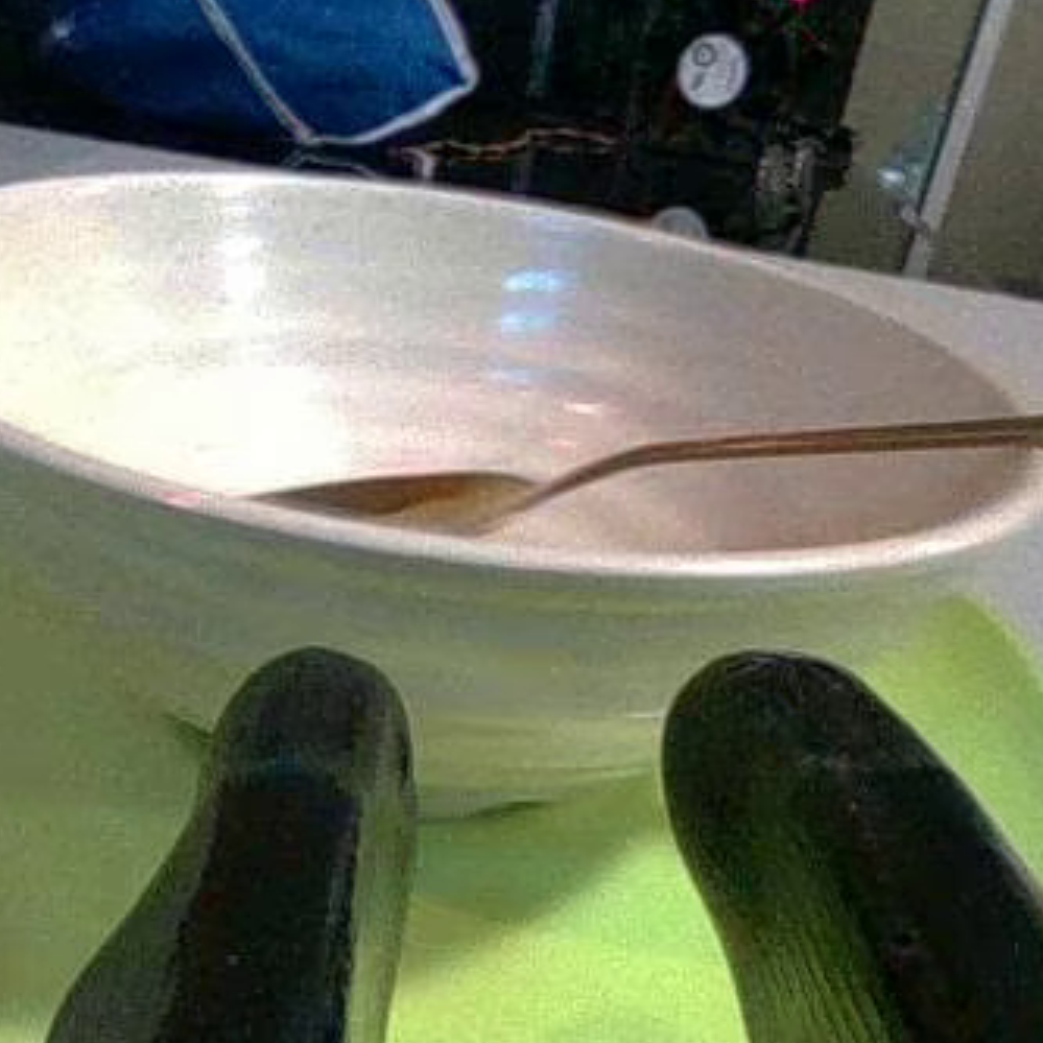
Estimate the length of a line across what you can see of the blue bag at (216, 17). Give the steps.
True size ≈ 24.7 cm
Opposite edges: (14, 17), (455, 17)
Size in pixels = 455 − 14 = 441 px
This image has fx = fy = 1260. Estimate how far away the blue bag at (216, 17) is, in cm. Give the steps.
Depth = focal length × true size ÷ size in pixels = 1260 × 24.7 ÷ 441 = 70.6 cm
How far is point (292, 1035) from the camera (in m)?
0.060
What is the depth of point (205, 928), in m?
0.066
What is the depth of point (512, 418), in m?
0.223
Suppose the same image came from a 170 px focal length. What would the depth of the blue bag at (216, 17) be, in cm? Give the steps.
Depth = focal length × true size ÷ size in pixels = 170 × 24.7 ÷ 441 = 9.5 cm
